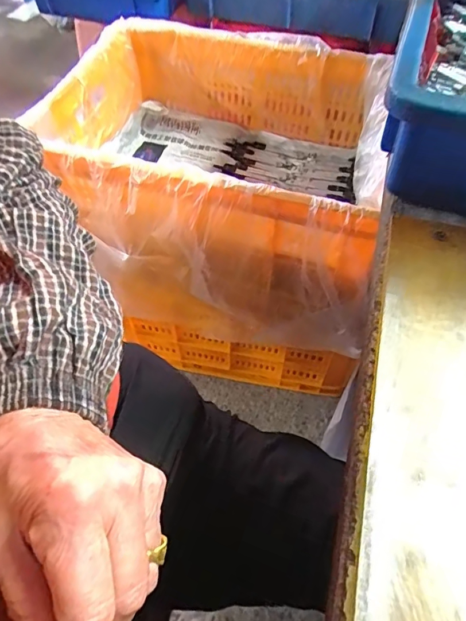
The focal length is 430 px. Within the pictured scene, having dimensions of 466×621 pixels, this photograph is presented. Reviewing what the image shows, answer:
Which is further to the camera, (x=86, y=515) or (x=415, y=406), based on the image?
(x=415, y=406)

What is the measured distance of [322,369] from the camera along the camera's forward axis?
0.830 meters

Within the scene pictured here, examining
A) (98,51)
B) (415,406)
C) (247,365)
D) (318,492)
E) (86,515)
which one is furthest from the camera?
(247,365)

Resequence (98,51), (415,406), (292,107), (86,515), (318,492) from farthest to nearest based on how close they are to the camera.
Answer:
(292,107)
(98,51)
(318,492)
(415,406)
(86,515)

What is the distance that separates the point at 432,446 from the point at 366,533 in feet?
0.167

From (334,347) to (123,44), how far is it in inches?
23.48

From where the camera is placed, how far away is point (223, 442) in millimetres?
369

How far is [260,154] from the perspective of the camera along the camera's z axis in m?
0.770

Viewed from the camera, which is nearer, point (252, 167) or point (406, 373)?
point (406, 373)

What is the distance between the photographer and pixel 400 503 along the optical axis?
0.181 m

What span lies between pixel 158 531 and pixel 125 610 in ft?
0.106

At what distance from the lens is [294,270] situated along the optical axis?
1.858 ft

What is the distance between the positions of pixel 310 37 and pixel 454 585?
70.9 centimetres

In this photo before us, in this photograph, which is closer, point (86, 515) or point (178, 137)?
point (86, 515)

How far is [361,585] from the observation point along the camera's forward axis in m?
0.164

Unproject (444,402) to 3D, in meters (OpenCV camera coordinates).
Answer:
(0.101, 0.044, 0.206)

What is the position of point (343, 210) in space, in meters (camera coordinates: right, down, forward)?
(0.117, -0.105, 0.457)

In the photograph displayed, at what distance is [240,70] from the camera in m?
0.698

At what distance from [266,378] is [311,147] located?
451mm

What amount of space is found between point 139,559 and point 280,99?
2.334 ft

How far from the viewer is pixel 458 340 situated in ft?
0.744

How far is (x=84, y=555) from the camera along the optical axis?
155mm

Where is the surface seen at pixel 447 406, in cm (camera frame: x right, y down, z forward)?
(10.2, 4.5, 20.5)
